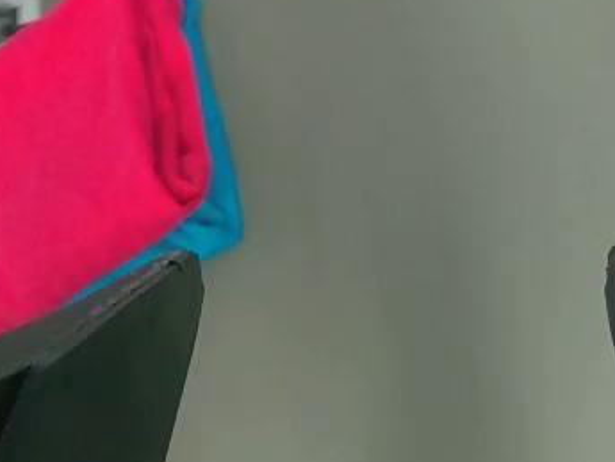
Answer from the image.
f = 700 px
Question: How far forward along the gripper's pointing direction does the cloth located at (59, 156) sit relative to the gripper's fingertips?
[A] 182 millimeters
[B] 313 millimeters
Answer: A

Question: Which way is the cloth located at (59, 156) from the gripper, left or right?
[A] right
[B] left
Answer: B

